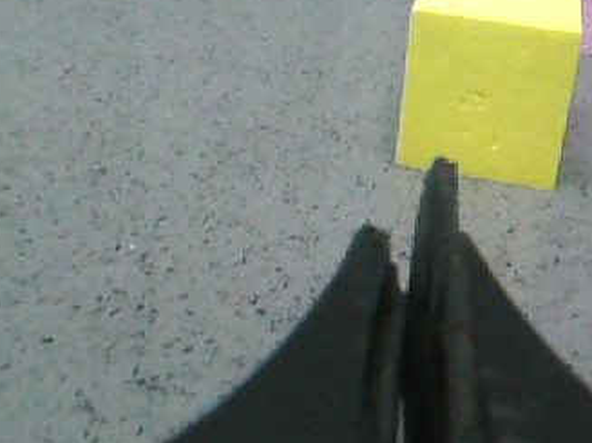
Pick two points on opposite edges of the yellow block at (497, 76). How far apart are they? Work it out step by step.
Physical size: about 5.9 cm
Edge pixels: (406, 63), (572, 87)
Size in the image = sqrt((572 - 406)^2 + (87 - 63)^2) = 168 px
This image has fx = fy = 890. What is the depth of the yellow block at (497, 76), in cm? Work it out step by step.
Depth = focal length * physical size / size in the image = 890 * 5.9 / 168 = 31.3 cm
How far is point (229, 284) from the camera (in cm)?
25.6
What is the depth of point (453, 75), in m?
0.31
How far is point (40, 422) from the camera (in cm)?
20.4
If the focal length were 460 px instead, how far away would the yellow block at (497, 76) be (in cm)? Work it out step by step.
Depth = focal length * physical size / size in the image = 460 * 5.9 / 168 = 16.2 cm
